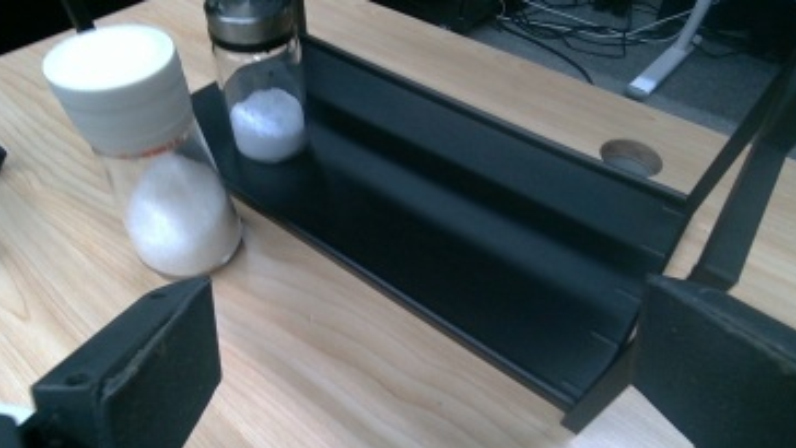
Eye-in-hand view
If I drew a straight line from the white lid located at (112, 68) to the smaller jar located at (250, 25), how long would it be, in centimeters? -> 10.4 cm
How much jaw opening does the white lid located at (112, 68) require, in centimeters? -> 5.2 cm
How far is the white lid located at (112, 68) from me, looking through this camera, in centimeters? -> 20.5 cm
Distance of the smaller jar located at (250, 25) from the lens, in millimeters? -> 282 mm
